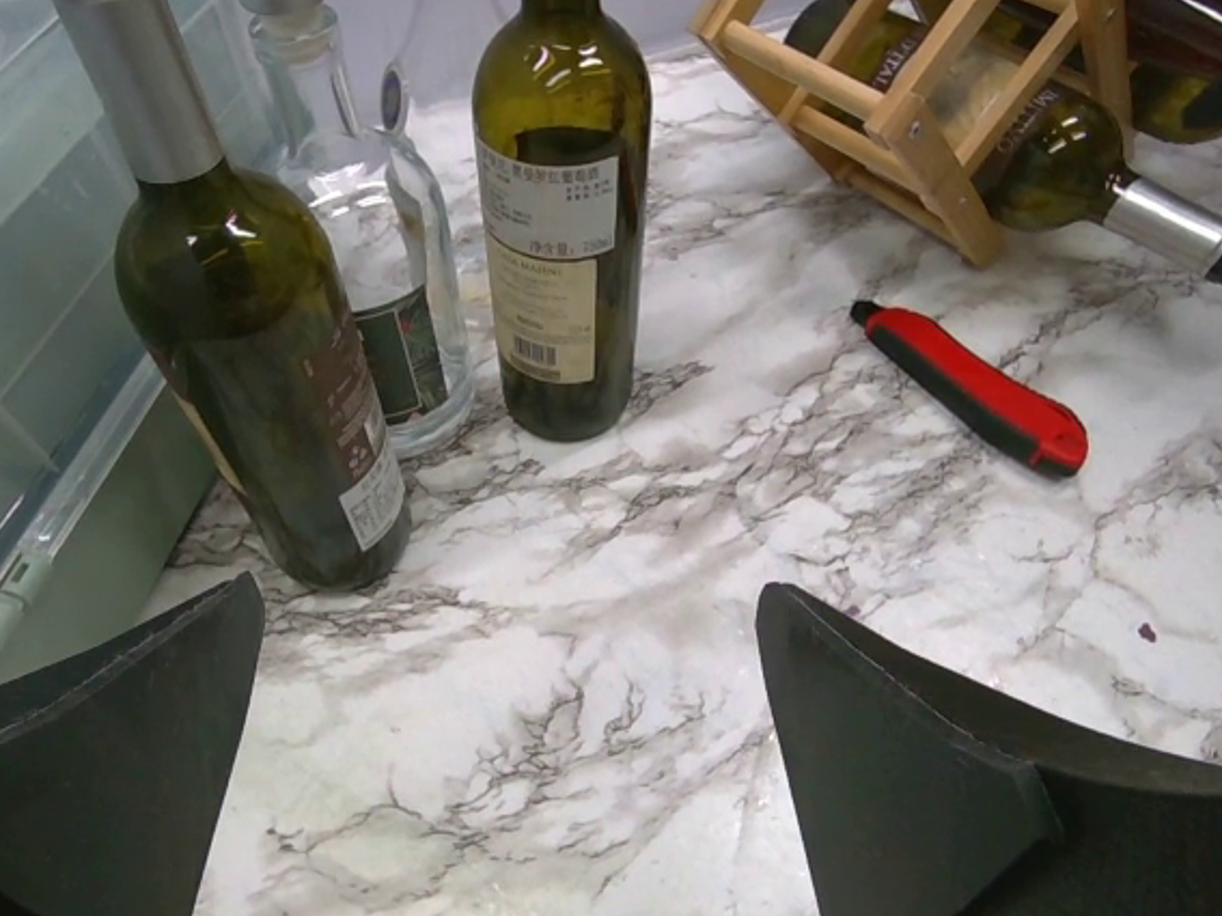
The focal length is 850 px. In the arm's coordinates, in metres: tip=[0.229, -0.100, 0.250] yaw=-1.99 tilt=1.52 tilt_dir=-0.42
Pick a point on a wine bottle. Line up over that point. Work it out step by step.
Wine bottle: at (229, 289)
Spot straight below the gripper: (552, 897)
Error right in the image ≈ -0.097 m
Error up in the image ≈ 0.142 m
Image right, in the arm's axes = (cos(yaw), sin(yaw)) = (cos(-1.99), sin(-1.99)) = (-0.407, -0.913)
Image up, in the arm's axes = (-sin(yaw), cos(yaw)) = (0.913, -0.407)
Move = error right · image right + error up · image up = -0.097 · (-0.407, -0.913) + 0.142 · (0.913, -0.407) = (0.169, 0.031) m
Target = tip + move = (0.229, -0.100) + (0.169, 0.031) = (0.398, -0.069) m
Distance to move = √(0.169² + 0.031²) = 0.172 m
Lined up already (within 0.02 m)? 0.172 ≥ 0.02, so no
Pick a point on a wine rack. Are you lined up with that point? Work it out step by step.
Wine rack: at (906, 162)
Spot straight below the gripper: (552, 897)
Error right in the image ≈ 0.170 m
Error up in the image ≈ 0.279 m
Image right, in the arm's axes = (cos(yaw), sin(yaw)) = (cos(-1.99), sin(-1.99)) = (-0.407, -0.913)
Image up, in the arm's axes = (-sin(yaw), cos(yaw)) = (0.913, -0.407)
Move = error right · image right + error up · image up = 0.170 · (-0.407, -0.913) + 0.279 · (0.913, -0.407) = (0.186, -0.269) m
Target = tip + move = (0.229, -0.100) + (0.186, -0.269) = (0.415, -0.369) m
Distance to move = √(0.186² + (-0.269)²) = 0.327 m
Lined up (within 0.02 m)? 0.327 ≥ 0.02, so no
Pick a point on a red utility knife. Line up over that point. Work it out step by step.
Red utility knife: at (1020, 421)
Spot straight below the gripper: (552, 897)
Error right in the image ≈ 0.251 m
Error up in the image ≈ 0.223 m
Image right, in the arm's axes = (cos(yaw), sin(yaw)) = (cos(-1.99), sin(-1.99)) = (-0.407, -0.913)
Image up, in the arm's axes = (-sin(yaw), cos(yaw)) = (0.913, -0.407)
Move = error right · image right + error up · image up = 0.251 · (-0.407, -0.913) + 0.223 · (0.913, -0.407) = (0.101, -0.320) m
Target = tip + move = (0.229, -0.100) + (0.101, -0.320) = (0.330, -0.420) m
Distance to move = √(0.101² + (-0.320)²) = 0.336 m
Lined up already (within 0.02 m)? 0.336 ≥ 0.02, so no
